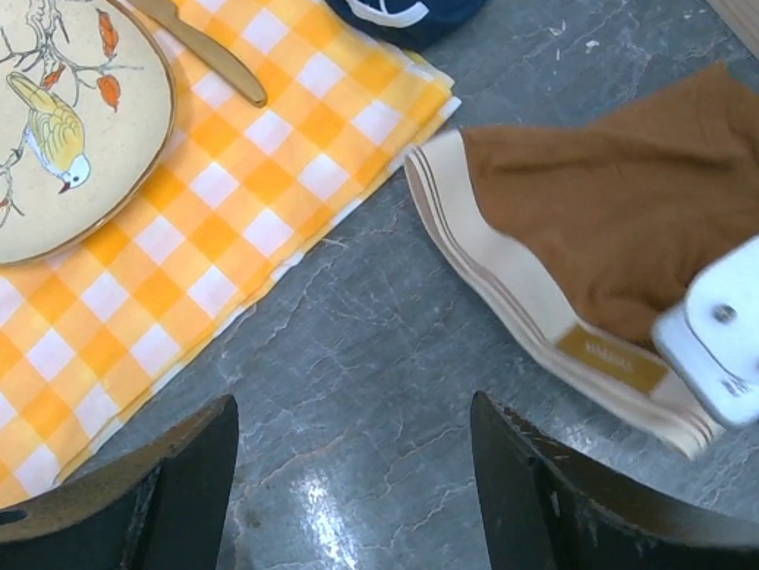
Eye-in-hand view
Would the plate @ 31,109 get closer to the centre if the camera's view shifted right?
no
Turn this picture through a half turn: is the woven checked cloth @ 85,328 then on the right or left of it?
right
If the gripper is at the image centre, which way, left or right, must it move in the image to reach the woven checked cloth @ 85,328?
left
